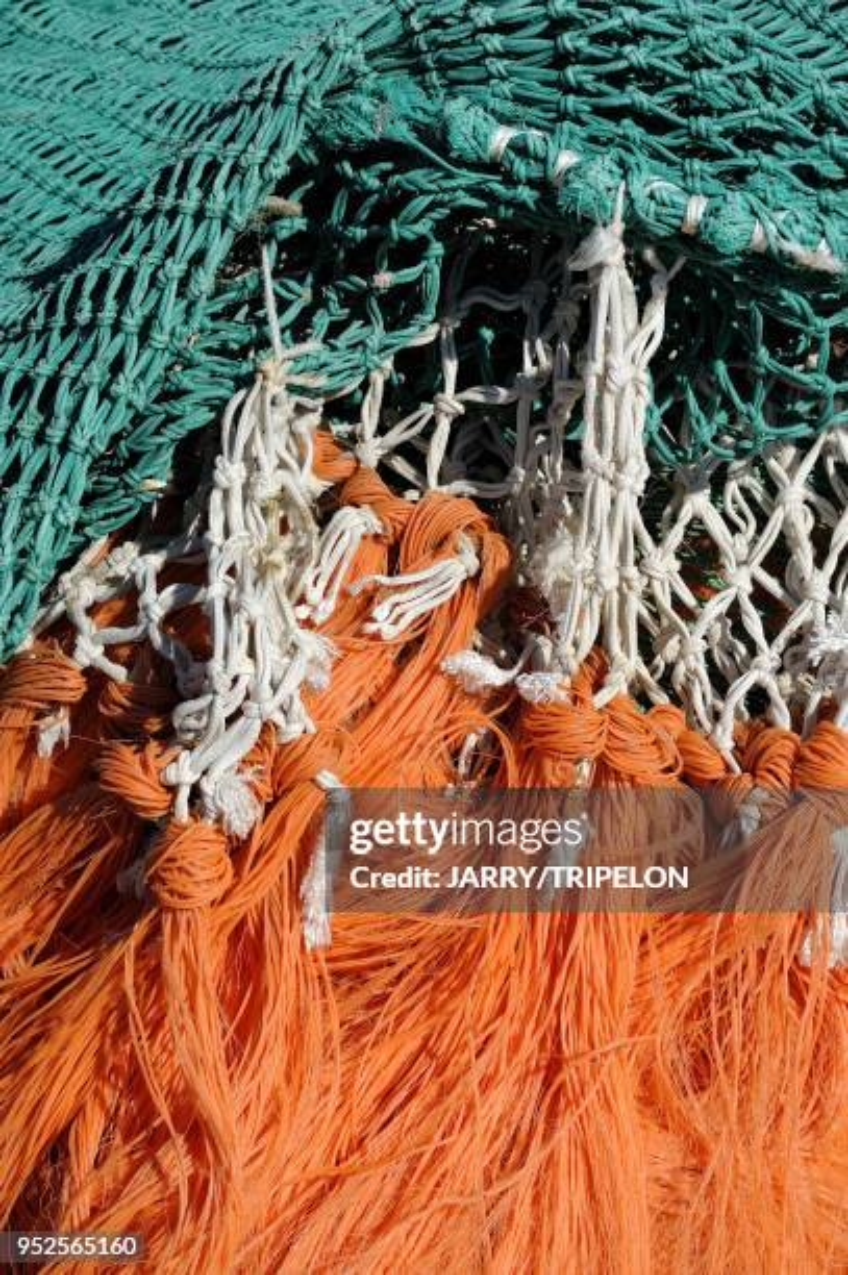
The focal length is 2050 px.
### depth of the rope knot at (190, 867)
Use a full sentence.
The rope knot at (190, 867) is at a depth of 1307 millimeters.

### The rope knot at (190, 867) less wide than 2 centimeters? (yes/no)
no

